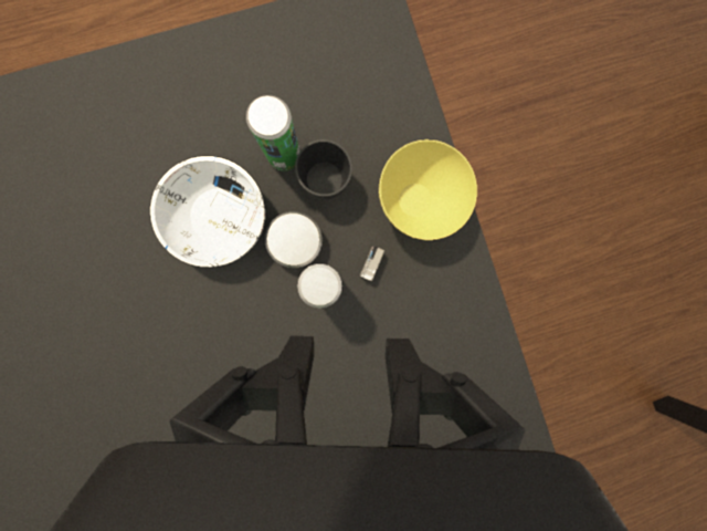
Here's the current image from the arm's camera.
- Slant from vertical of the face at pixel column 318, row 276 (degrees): 90
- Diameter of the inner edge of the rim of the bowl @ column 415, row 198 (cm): 14.0
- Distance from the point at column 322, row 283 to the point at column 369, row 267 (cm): 13.2
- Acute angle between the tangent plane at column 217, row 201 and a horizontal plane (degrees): 0
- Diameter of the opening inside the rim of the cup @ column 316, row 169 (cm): 7.5
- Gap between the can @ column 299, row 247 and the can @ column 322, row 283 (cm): 0.9
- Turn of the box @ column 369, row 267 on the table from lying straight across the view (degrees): 67
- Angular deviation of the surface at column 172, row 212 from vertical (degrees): 41
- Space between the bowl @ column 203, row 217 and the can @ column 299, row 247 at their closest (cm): 0.8
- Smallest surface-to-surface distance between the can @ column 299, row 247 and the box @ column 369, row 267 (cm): 7.5
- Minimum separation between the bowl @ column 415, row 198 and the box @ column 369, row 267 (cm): 4.3
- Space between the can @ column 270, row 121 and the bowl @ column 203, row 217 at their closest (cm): 3.8
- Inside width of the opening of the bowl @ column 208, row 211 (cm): 14.8
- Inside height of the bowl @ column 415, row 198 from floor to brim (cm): 7.2
